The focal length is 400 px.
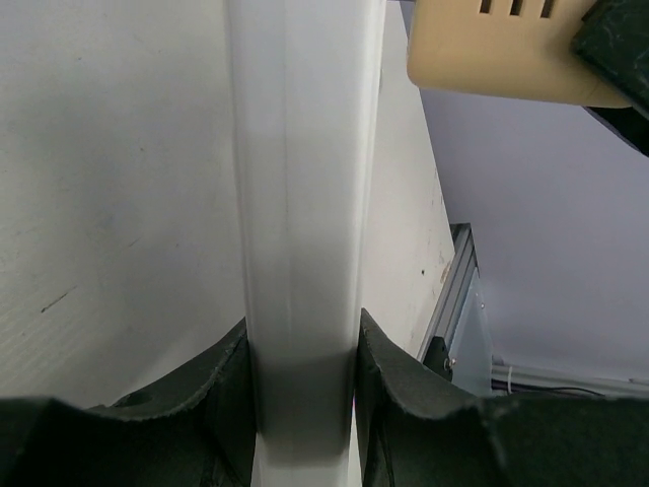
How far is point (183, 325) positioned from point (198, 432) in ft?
0.394

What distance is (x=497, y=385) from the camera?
2.277 feet

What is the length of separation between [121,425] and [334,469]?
0.096 meters

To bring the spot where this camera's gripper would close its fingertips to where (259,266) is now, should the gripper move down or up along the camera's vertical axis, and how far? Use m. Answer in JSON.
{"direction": "up", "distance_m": 0.020}

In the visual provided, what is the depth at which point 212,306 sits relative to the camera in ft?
0.622

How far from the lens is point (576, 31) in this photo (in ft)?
0.269

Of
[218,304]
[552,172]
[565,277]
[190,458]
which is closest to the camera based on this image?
[190,458]

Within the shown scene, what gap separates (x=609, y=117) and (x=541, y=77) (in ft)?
0.283

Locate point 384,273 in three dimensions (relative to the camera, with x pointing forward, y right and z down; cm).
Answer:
(34.9, 4.7, 2.3)

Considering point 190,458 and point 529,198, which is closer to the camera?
point 190,458

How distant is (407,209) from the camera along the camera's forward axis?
39.5cm

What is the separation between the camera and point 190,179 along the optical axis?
0.588ft

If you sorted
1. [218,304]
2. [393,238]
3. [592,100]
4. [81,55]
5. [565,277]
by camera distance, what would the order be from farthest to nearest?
[565,277], [393,238], [218,304], [81,55], [592,100]

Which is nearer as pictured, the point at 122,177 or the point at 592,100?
the point at 592,100

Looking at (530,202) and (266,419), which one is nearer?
(266,419)

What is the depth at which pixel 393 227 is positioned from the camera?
368 mm

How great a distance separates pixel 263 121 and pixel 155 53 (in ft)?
0.404

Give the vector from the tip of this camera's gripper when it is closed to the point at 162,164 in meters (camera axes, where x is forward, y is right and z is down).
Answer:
(0.020, -0.064, -0.059)

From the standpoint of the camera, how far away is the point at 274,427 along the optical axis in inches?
4.43

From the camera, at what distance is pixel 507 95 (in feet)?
0.307

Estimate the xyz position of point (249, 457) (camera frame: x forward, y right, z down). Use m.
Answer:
(0.108, -0.022, 0.058)

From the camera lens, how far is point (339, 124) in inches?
3.03

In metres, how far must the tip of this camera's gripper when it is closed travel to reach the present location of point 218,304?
0.065

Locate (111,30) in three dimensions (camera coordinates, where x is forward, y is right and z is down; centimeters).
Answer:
(14.9, -8.4, -8.3)

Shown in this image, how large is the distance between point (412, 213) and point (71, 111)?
32.0 cm

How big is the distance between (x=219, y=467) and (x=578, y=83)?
110mm

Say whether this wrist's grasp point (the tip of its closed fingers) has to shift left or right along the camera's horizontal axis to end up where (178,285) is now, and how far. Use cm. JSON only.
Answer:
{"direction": "left", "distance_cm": 5.9}
